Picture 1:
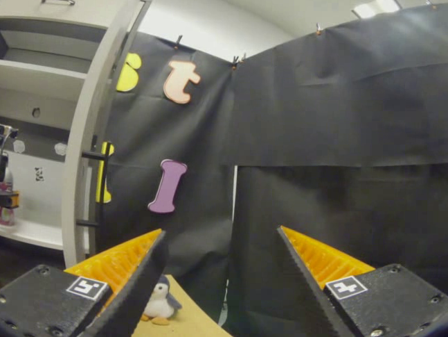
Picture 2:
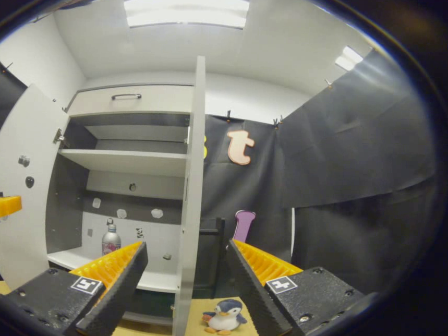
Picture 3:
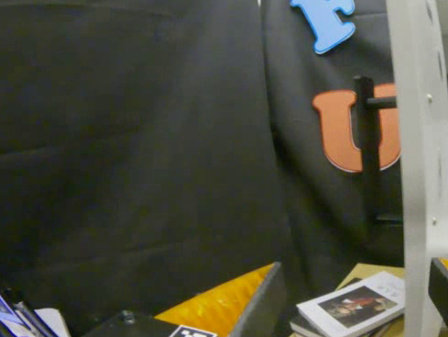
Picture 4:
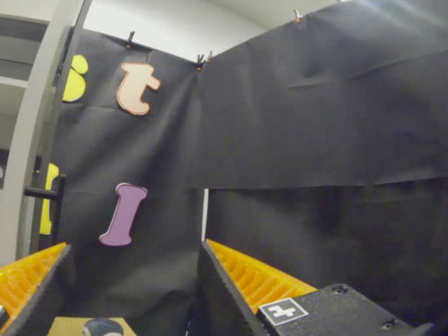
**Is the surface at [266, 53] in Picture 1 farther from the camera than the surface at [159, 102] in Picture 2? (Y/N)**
Y

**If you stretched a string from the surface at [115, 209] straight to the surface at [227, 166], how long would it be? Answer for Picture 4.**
18.7 inches

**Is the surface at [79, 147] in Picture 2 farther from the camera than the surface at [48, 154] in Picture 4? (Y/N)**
Y

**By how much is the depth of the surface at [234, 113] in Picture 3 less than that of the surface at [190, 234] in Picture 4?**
9.0 inches

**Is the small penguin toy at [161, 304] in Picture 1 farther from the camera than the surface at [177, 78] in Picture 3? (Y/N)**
N

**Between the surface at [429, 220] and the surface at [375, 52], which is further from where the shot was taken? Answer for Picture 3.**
The surface at [375, 52]

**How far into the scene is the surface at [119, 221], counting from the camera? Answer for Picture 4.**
37.2 inches

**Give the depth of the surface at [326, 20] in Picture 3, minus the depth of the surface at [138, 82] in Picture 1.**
-5.8 inches

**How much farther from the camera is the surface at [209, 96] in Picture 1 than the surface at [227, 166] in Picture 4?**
6.7 inches

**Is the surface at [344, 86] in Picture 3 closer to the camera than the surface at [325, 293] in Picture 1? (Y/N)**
N

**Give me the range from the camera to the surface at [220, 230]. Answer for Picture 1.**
45.7 inches

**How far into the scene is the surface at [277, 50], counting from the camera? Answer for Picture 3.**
37.1 inches

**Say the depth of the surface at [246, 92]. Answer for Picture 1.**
43.1 inches

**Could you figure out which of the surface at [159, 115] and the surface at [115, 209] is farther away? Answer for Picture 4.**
The surface at [159, 115]

